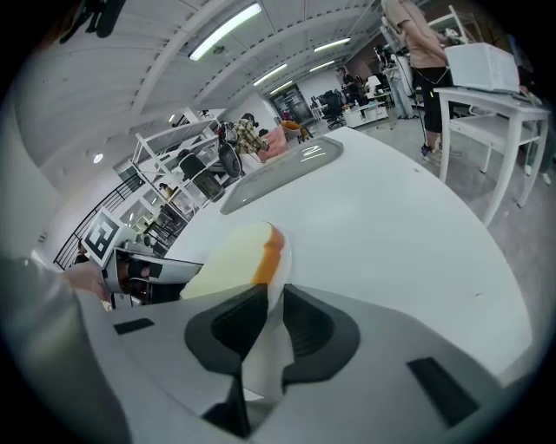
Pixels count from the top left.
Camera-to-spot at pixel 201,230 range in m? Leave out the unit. 0.398
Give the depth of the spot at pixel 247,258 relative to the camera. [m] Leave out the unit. 0.125
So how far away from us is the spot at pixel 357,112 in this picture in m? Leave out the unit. 2.229
